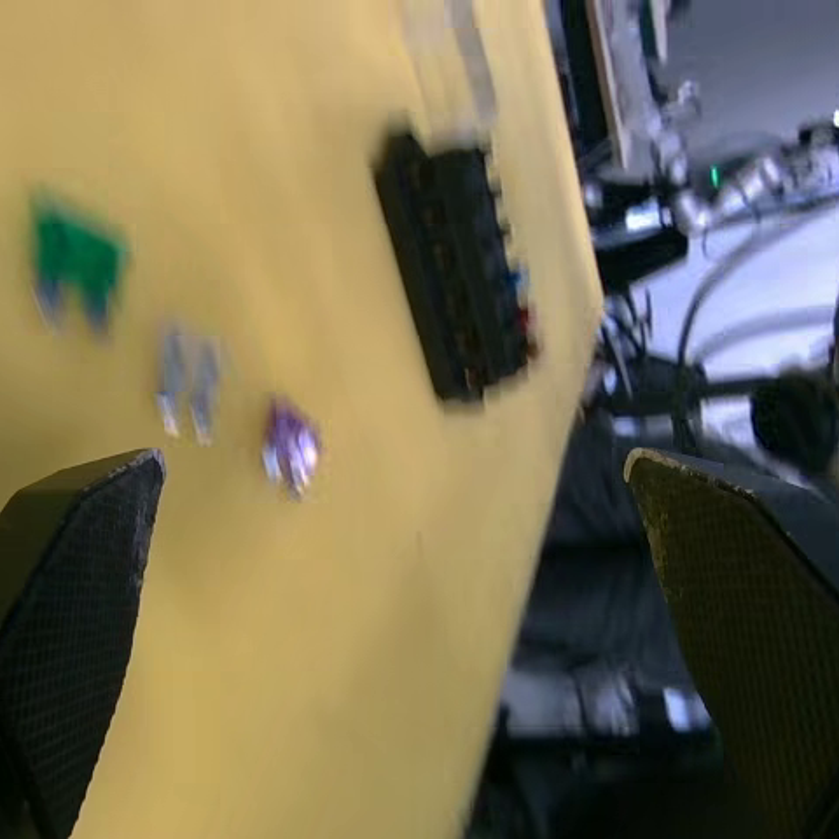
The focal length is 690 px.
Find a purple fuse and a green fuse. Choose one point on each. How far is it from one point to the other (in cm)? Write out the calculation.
Purple fuse: pixel (291, 446), depth ≈ 16.9 cm
Green fuse: pixel (81, 257), depth ≈ 12.5 cm
Difference in the image plane ≈ 5.1 cm
Depth difference = 16.9 - 12.5 = 4.4 cm
Straight-line distance = √(difference in the image plane² + depth difference²) = √(5.1² + 4.4²) = 6.7 cm
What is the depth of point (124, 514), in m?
0.083
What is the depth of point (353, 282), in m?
0.219
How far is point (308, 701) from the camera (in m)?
0.163
